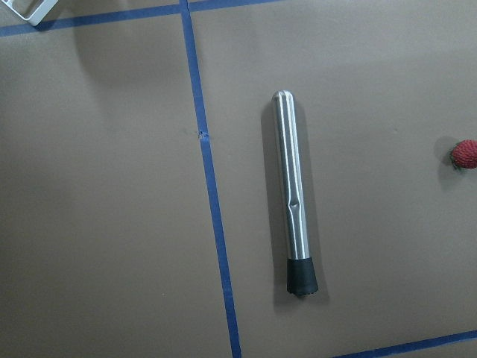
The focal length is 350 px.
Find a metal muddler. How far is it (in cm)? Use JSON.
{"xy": [302, 283], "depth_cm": 34.9}
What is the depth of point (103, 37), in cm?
35.7
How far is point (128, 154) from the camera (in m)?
0.360
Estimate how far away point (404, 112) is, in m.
0.377
